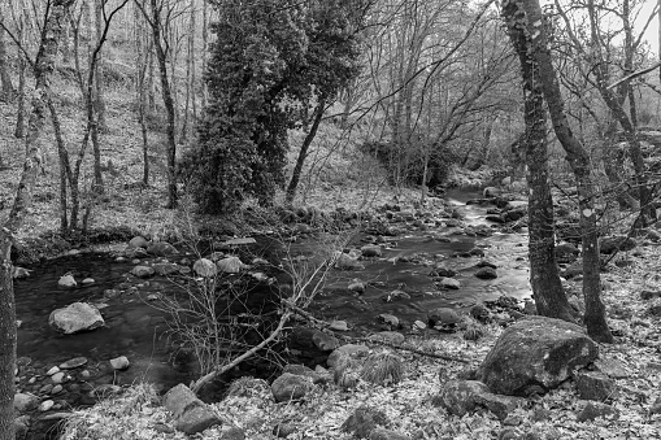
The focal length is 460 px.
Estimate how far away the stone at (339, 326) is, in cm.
882.0
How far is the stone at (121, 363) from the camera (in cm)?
718.8
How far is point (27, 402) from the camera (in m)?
6.008
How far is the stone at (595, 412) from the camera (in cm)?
416.4
